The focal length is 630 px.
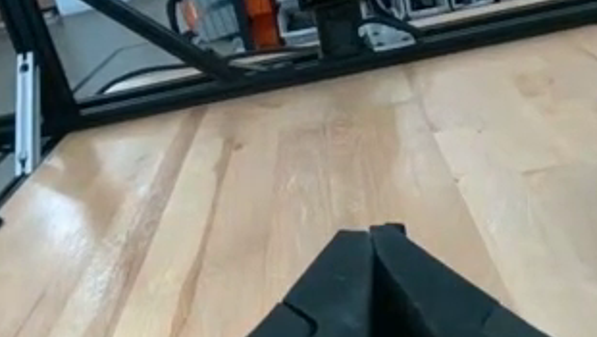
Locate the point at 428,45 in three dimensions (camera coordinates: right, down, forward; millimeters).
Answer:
(152, -145, 725)

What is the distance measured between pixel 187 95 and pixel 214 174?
211 mm

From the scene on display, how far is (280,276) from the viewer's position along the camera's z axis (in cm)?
41.0

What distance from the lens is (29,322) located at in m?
0.43

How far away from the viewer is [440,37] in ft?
2.39

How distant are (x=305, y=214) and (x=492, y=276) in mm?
156

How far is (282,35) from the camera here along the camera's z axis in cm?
231.9

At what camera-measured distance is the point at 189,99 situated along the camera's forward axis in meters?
0.76

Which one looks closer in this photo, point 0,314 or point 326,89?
point 0,314

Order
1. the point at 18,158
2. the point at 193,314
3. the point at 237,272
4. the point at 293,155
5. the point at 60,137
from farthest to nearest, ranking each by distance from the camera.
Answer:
1. the point at 60,137
2. the point at 18,158
3. the point at 293,155
4. the point at 237,272
5. the point at 193,314

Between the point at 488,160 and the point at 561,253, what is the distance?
0.423ft

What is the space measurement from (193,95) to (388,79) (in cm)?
23.5

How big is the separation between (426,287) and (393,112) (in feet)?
1.76

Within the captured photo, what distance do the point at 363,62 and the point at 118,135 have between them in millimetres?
297

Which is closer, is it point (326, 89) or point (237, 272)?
point (237, 272)

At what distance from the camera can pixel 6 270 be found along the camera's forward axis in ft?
1.63

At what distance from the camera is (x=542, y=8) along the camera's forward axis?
0.75 m

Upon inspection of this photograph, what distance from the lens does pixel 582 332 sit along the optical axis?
31.3 cm

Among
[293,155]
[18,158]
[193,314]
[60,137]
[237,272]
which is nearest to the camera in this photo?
[193,314]

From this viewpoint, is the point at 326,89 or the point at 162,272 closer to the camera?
the point at 162,272

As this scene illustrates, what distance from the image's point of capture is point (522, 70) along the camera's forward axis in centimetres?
63.6

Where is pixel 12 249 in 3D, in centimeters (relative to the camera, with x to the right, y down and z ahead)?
(-24.0, 6.8, 52.8)

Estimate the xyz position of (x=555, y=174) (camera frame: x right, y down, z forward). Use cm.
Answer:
(18.5, 0.4, 44.7)
